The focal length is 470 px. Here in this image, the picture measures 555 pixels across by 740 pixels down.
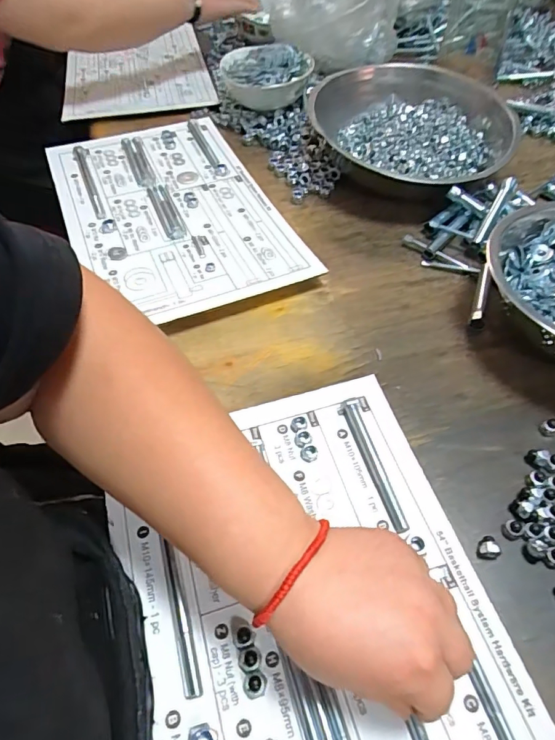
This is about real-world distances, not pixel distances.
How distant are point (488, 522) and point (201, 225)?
43.2 centimetres

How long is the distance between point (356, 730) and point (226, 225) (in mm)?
487

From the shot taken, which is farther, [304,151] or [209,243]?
[304,151]

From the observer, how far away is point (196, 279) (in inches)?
19.48

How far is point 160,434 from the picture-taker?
9.94 inches

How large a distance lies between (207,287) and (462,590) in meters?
0.348

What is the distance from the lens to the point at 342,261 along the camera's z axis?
1.735 ft

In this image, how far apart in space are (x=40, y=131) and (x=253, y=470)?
72.4 cm

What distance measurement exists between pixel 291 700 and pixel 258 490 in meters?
0.142

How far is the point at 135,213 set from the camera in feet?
1.906

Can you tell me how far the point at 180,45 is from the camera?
83.0cm

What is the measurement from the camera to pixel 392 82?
0.662 metres

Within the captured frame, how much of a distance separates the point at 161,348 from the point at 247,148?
0.494 metres

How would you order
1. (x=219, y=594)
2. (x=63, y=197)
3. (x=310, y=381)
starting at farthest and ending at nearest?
(x=63, y=197)
(x=310, y=381)
(x=219, y=594)

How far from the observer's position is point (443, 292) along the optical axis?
49.8 centimetres

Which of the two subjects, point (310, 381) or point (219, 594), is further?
point (310, 381)

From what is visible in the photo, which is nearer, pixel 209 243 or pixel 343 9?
pixel 209 243

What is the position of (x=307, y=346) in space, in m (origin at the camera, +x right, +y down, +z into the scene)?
(0.030, -0.023, 0.458)

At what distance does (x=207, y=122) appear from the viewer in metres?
0.715

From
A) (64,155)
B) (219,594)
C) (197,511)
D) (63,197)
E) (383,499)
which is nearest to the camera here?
(197,511)

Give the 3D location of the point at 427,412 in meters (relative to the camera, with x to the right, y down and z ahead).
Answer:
(0.131, 0.037, 0.412)

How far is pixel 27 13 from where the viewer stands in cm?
61.9

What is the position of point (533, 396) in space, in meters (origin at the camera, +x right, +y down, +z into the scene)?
(0.227, 0.024, 0.419)
